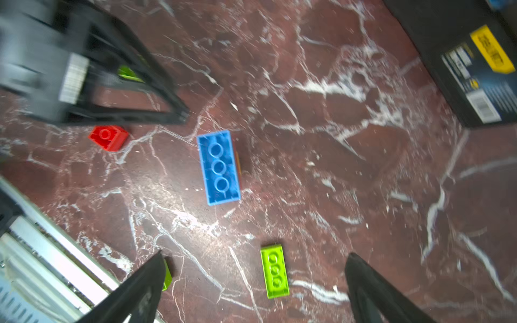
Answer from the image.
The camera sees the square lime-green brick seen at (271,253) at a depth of 0.267m.
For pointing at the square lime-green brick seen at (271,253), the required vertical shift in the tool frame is down.
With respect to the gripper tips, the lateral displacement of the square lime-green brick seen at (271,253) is 0.024m right.
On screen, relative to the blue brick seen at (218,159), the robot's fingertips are lower.
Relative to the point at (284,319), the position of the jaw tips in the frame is higher.
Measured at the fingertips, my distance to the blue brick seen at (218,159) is 0.104m.
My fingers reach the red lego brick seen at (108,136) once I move 0.204m left, 0.002m up and 0.173m forward.
